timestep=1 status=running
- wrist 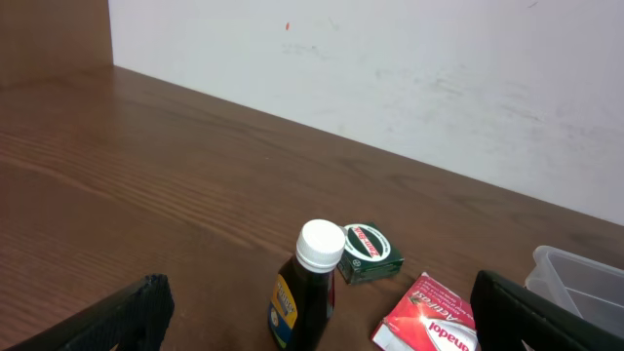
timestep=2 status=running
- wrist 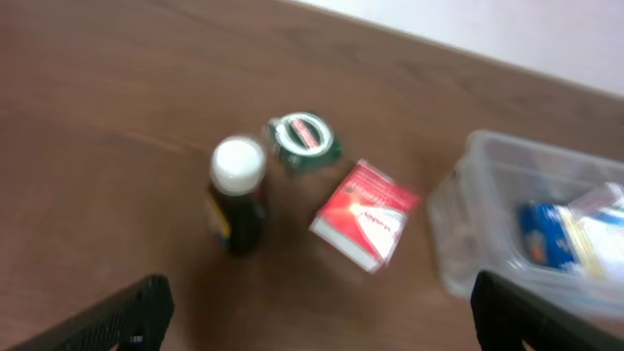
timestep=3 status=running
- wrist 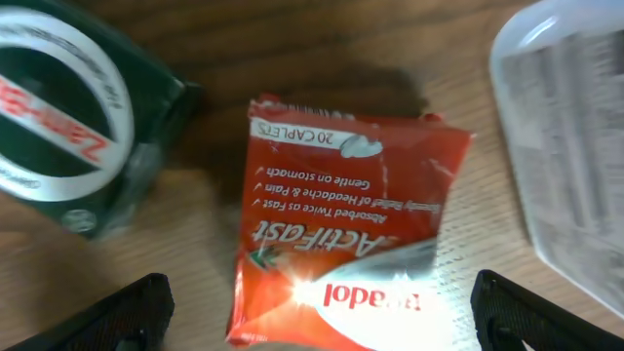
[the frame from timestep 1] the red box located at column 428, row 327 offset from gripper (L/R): Right 9 cm
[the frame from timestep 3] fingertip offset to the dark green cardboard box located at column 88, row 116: Left 7 cm, up 5 cm, forward 2 cm
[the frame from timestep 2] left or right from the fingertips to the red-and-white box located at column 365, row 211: Right
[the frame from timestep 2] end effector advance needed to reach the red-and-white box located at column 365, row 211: 17 cm
